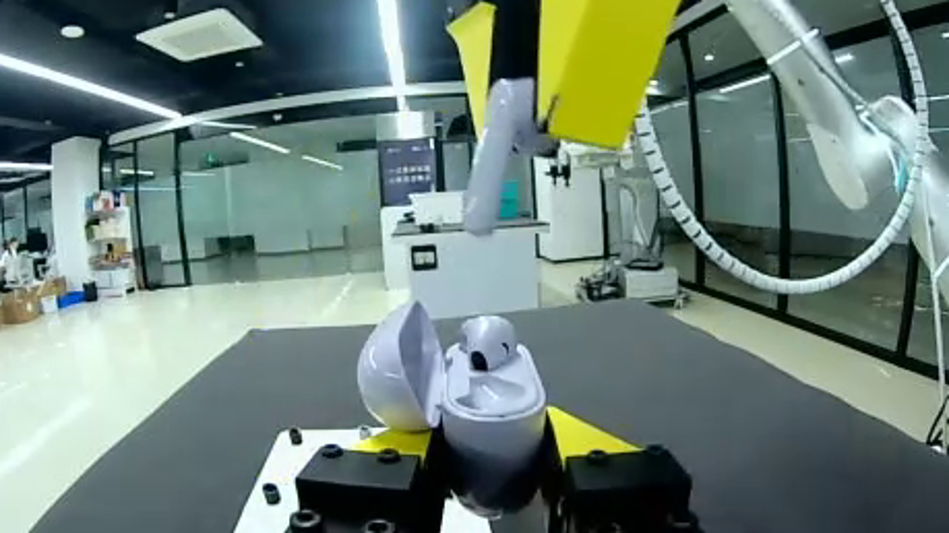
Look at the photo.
Prompt: How about the earbud, does it exceed 3 centimetres across? Answer yes or no.
Response: no

